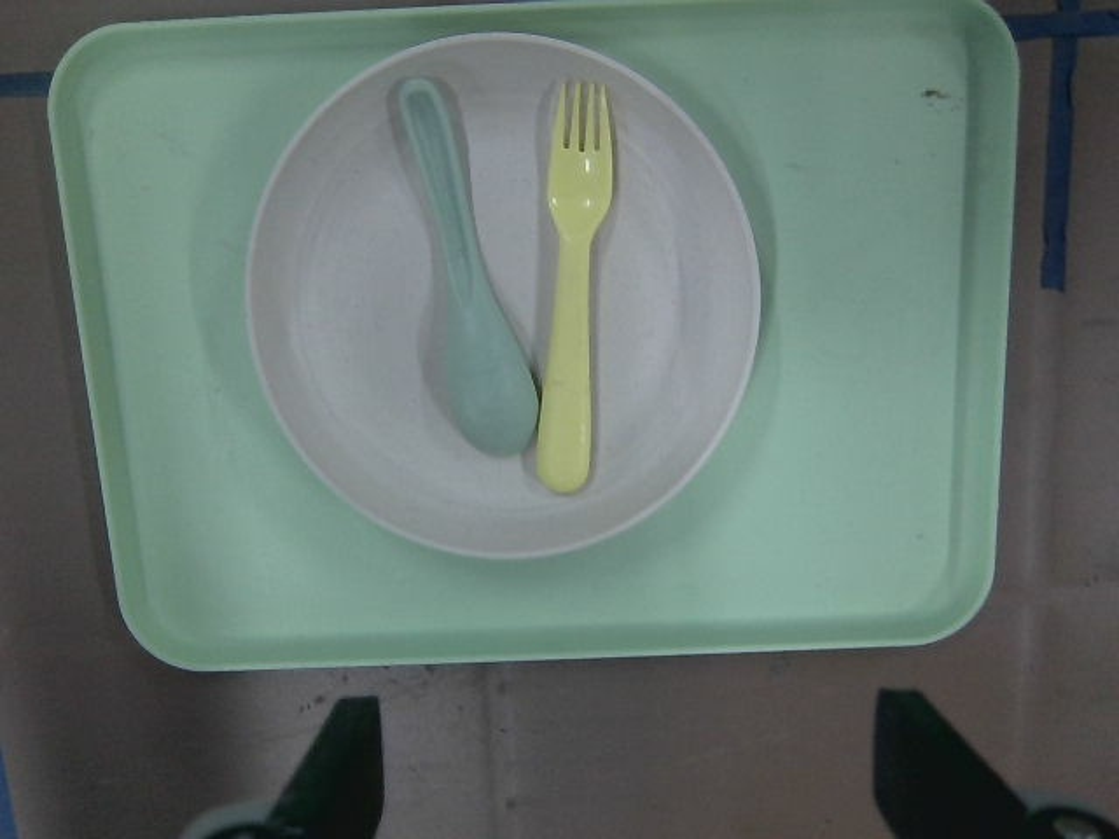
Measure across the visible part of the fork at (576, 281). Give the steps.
True span ~ 16.1 cm
Edges: (568, 492), (584, 83)
Apparent span = sqrt((584 - 568)**2 + (492 - 83)**2) = 409 px
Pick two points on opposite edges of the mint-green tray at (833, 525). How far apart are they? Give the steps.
True span ~ 37.6 cm
Edges: (82, 345), (1006, 314)
Apparent span = sqrt((1006 - 82)**2 + (345 - 314)**2) = 925 px
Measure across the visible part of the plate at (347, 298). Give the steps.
True span ~ 19.5 cm
Edges: (247, 295), (759, 295)
Apparent span = 759 - 247 = 512 px
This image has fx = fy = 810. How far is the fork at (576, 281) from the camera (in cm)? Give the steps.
Distance from the camera = focal length * true span / apparent span = 810 * 16.1 / 409 = 31.9 cm
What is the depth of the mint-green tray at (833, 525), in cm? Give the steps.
Distance from the camera = focal length * true span / apparent span = 810 * 37.6 / 925 = 32.9 cm
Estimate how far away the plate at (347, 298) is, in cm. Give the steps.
Distance from the camera = focal length * true span / apparent span = 810 * 19.5 / 512 = 30.8 cm
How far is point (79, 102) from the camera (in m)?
0.31
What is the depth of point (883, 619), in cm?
35.9
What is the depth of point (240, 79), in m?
0.32
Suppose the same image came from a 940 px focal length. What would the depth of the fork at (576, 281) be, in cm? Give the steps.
Distance from the camera = focal length * true span / apparent span = 940 * 16.1 / 409 = 37.0 cm
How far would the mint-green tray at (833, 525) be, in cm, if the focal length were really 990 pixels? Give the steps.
Distance from the camera = focal length * true span / apparent span = 990 * 37.6 / 925 = 40.2 cm
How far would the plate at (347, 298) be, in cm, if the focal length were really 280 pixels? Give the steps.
Distance from the camera = focal length * true span / apparent span = 280 * 19.5 / 512 = 10.7 cm
